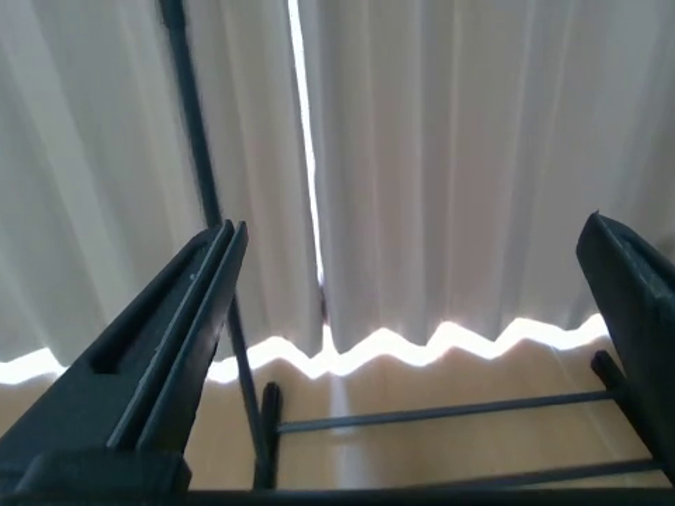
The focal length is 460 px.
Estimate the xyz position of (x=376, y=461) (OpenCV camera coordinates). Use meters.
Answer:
(0.072, 0.390, 0.860)

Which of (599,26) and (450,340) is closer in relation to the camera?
(599,26)

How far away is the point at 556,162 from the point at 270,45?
1.837 ft

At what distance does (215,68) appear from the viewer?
77.7 cm

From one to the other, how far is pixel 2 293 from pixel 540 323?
46.45 inches

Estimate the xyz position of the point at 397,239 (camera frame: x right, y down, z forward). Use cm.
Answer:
(12.1, -2.8, 93.0)

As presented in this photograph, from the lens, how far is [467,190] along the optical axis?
2.912 feet

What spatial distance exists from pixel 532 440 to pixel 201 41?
3.006 ft

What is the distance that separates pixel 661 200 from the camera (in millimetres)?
885

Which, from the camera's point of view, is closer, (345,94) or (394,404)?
(345,94)

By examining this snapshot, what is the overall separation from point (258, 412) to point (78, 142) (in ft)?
1.80

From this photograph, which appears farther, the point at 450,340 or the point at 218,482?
the point at 450,340

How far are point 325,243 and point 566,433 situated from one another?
59.8cm

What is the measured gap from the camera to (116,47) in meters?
0.75

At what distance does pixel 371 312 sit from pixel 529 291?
36.3cm

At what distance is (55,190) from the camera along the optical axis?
2.991 ft

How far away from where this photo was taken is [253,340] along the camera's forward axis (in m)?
1.09

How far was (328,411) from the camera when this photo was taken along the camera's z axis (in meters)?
0.96

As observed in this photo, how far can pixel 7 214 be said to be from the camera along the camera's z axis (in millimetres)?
914

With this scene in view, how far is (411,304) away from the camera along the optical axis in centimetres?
100.3

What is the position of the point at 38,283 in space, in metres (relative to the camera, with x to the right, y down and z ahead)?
(-0.611, 0.062, 0.996)
